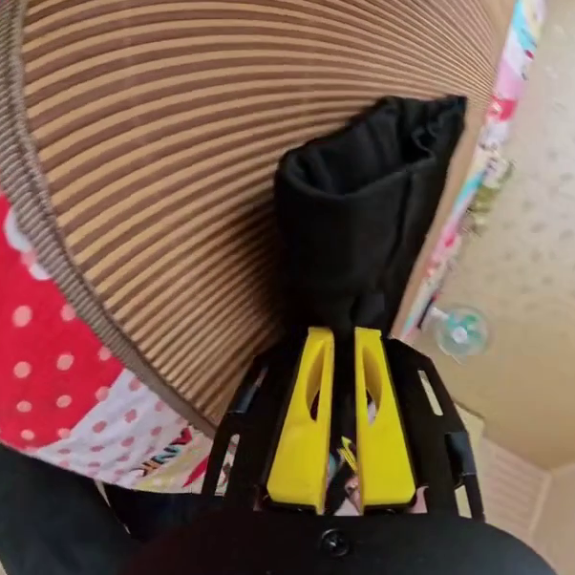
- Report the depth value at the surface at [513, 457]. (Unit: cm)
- 166.0 cm
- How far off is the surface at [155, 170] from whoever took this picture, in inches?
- 4.0 in
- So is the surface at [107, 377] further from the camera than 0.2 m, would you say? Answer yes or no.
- no
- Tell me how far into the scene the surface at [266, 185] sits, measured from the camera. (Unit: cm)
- 15.3 cm
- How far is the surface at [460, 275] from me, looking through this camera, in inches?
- 55.4 in
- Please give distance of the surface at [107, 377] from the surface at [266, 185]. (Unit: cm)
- 13.4 cm
